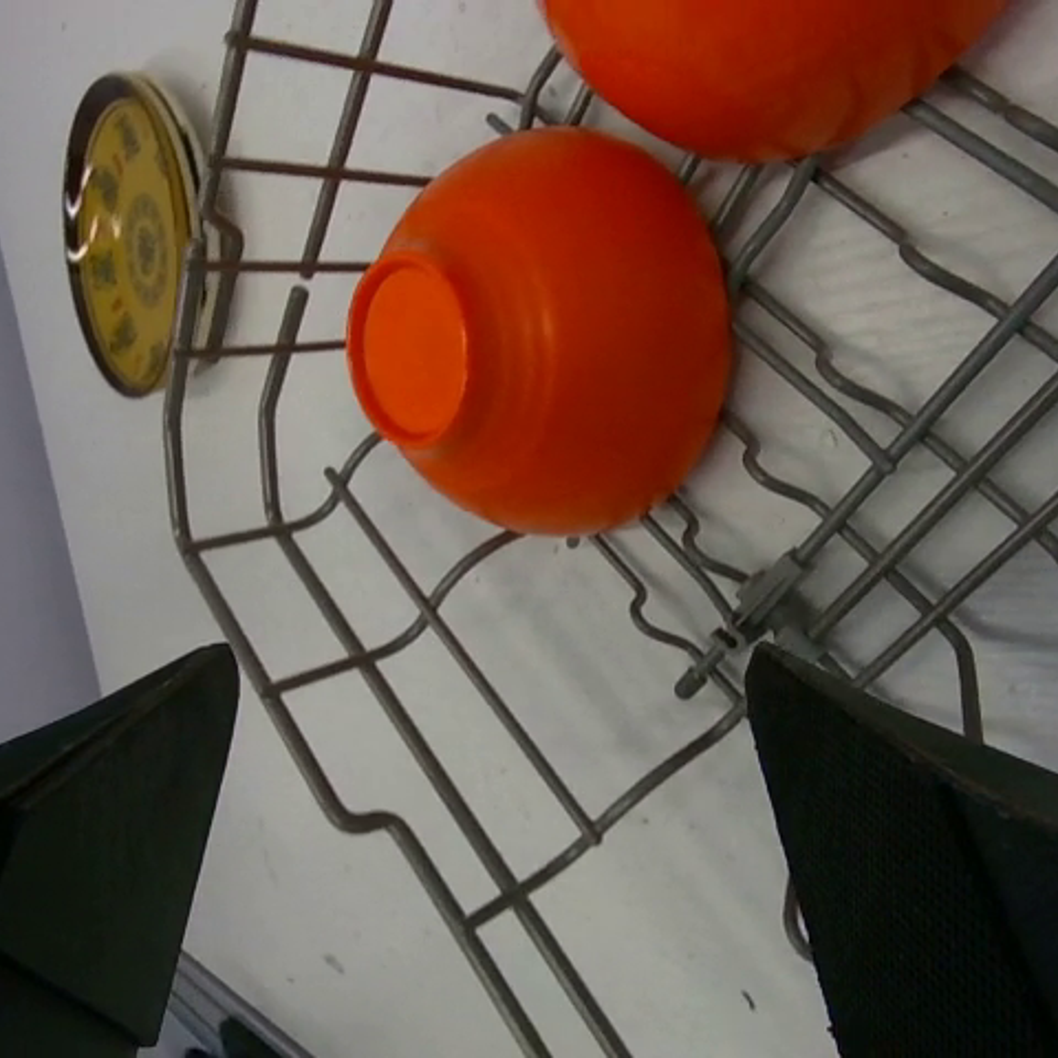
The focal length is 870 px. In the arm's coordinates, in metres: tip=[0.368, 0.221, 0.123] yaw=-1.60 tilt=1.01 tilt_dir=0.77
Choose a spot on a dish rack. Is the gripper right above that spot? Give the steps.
Dish rack: pixel (748, 605)
Going straight down, the gripper lands at: (787, 554)
Error right in the picture ≈ -0.011 m
Error up in the picture ≈ -0.016 m
Picture right, in the arm's axes = (cos(yaw), sin(yaw)) = (cos(-1.60), sin(-1.60)) = (-0.029, -1.000)
Picture up, in the arm's axes = (-sin(yaw), cos(yaw)) = (1.000, -0.029)
Move = error right · picture right + error up · picture up = -0.011 · (-0.029, -1.000) + (-0.016) · (1.000, -0.029) = (-0.016, 0.011) m
Target = tip + move = (0.368, 0.221) + (-0.016, 0.011) = (0.352, 0.232) m
Distance to move = √((-0.016)² + 0.011²) = 0.019 m
Lined up (within 0.02 m)? 0.019 < 0.02, so yes
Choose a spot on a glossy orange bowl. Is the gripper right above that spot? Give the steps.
Glossy orange bowl: pixel (543, 320)
Going straight down, the gripper lands at: (787, 554)
Error right in the picture ≈ -0.035 m
Error up in the picture ≈ 0.055 m
Picture right, in the arm's axes = (cos(yaw), sin(yaw)) = (cos(-1.60), sin(-1.60)) = (-0.029, -1.000)
Picture up, in the arm's axes = (-sin(yaw), cos(yaw)) = (1.000, -0.029)
Move = error right · picture right + error up · picture up = -0.035 · (-0.029, -1.000) + 0.055 · (1.000, -0.029) = (0.056, 0.033) m
Target = tip + move = (0.368, 0.221) + (0.056, 0.033) = (0.424, 0.254) m
Distance to move = √(0.056² + 0.033²) = 0.065 m
Lined up (within 0.02 m)? 0.065 ≥ 0.02, so no
